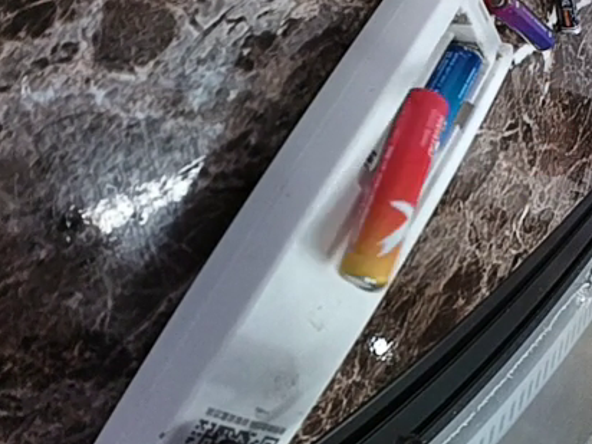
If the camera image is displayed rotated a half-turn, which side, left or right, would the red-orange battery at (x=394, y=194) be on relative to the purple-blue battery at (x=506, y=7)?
right
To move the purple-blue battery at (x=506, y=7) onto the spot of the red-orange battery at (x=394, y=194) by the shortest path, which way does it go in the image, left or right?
left
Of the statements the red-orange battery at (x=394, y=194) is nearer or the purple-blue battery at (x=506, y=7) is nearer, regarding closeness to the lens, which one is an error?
the purple-blue battery is nearer
